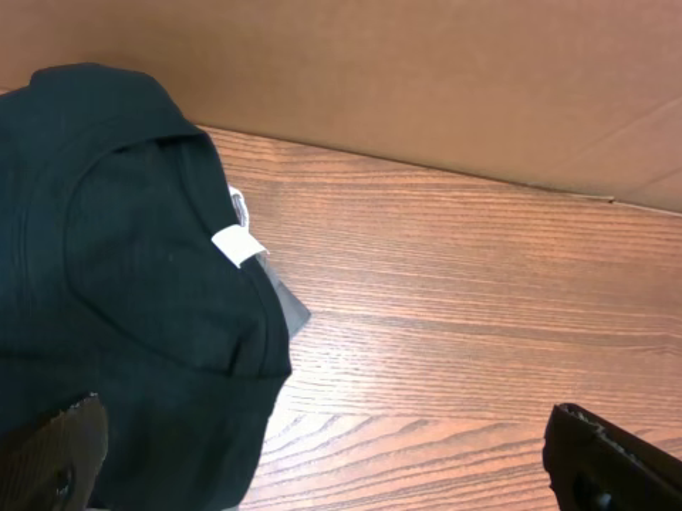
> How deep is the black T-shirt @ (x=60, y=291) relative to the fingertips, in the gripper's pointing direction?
Estimated 0.145 meters.
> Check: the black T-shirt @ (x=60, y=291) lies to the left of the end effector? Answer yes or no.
Yes.
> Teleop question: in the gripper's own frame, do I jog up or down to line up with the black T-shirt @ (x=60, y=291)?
It's down in the gripper's frame.
